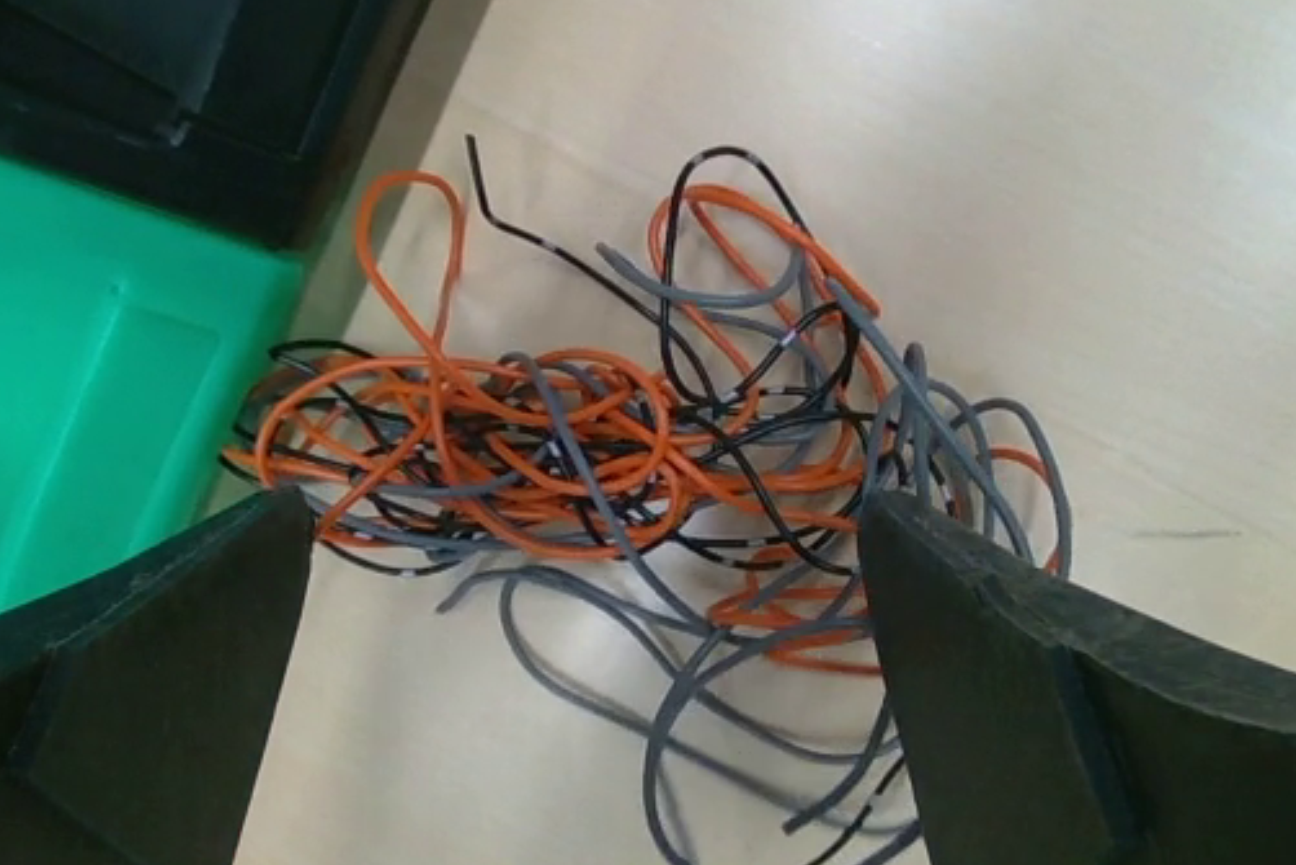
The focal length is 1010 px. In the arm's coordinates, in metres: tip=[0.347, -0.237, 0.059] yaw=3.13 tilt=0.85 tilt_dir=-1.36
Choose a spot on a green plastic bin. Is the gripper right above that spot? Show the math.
Green plastic bin: pixel (27, 349)
Going straight down, the gripper lands at: (634, 474)
Gap right in the picture ≈ -0.135 m
Gap up in the picture ≈ 0.021 m
Picture right, in the arm's axes = (cos(yaw), sin(yaw)) = (cos(3.13), sin(3.13)) = (-1.000, 0.012)
Picture up, in the arm's axes = (-sin(yaw), cos(yaw)) = (-0.012, -1.000)
Move = gap right × picture right + gap up × picture up = -0.135 × (-1.000, 0.012) + 0.021 × (-0.012, -1.000) = (0.135, -0.023) m
Target = tip + move = (0.347, -0.237) + (0.135, -0.023) = (0.482, -0.260) m
Length of the move = √(0.135² + (-0.023)²) = 0.137 m
Lined up (within 0.02 m)? 0.137 ≥ 0.02, so no
